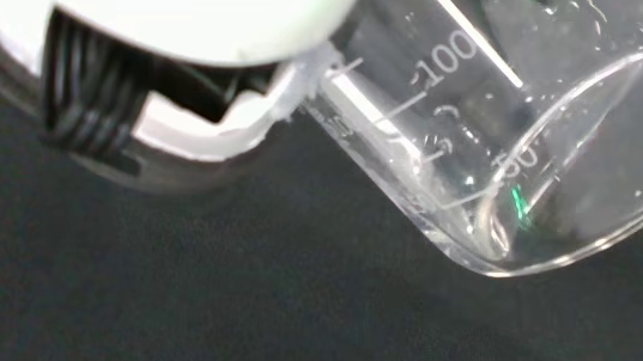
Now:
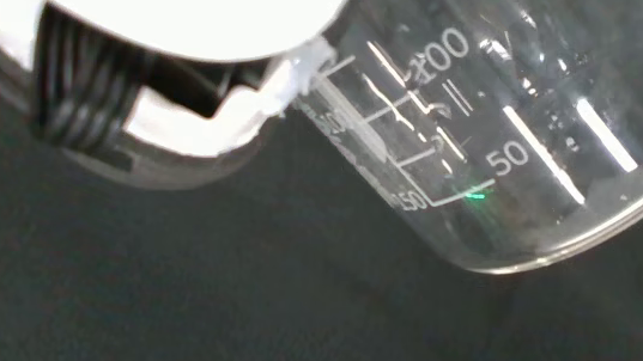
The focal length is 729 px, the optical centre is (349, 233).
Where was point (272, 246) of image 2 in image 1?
[414, 332]
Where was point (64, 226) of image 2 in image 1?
[193, 324]
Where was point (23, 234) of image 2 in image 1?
[155, 335]
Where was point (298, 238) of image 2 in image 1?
[444, 321]
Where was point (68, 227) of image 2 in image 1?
[198, 325]
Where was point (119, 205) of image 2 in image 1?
[246, 298]
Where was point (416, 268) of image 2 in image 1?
[597, 348]
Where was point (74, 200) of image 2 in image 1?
[203, 297]
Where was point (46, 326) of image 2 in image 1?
out of view
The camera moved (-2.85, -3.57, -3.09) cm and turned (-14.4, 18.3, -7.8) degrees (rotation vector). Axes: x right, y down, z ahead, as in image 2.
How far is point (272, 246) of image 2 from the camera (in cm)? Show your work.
In image 1: (414, 332)
Lens distortion: small
With the camera's turn undone = (414, 332) rotated by (14.4, -18.3, 7.8) degrees = (176, 139)
Parallax in y = 139 - 246 = -107 px
Pixels from centre = 139 - 233 = -94 px
Depth = (focal length * move down - pixels from centre * move ahead) / parallax = (729 * (-3.57) - (-94) * (-3.09)) / (-107) = (-2602.53 - 290.46) / (-107) = -2892.99 / (-107) = 27.0 cm
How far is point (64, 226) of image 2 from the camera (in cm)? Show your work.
In image 1: (193, 324)
Lens distortion: small
With the camera's turn undone = (193, 324) rotated by (14.4, -18.3, 7.8) degrees = (-80, 96)
Parallax in x = -80 - 64 = -144 px
Pixels from centre = -80 - 349 = -429 px
Depth = (focal length * move right - pixels from centre * move ahead) / parallax = (729 * (-2.85) - (-429) * (-3.09)) / (-144) = (-2077.65 - 1325.61) / (-144) = -3403.26 / (-144) = 23.6 cm
